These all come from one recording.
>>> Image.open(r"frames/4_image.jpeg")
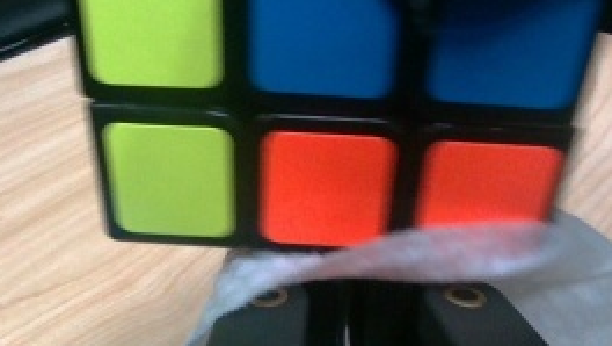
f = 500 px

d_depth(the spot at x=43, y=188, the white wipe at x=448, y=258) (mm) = 188
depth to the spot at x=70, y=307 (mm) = 202
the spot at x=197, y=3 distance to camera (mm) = 66
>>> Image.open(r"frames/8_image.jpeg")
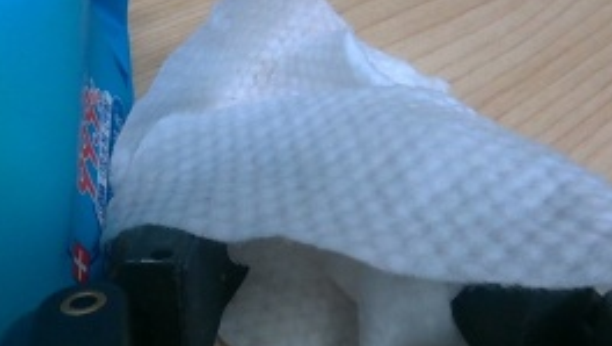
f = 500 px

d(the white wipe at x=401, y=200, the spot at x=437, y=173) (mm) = 8
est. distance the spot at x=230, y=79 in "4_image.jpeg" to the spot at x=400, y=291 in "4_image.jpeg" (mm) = 41
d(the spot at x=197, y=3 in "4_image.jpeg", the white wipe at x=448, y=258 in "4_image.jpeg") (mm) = 51
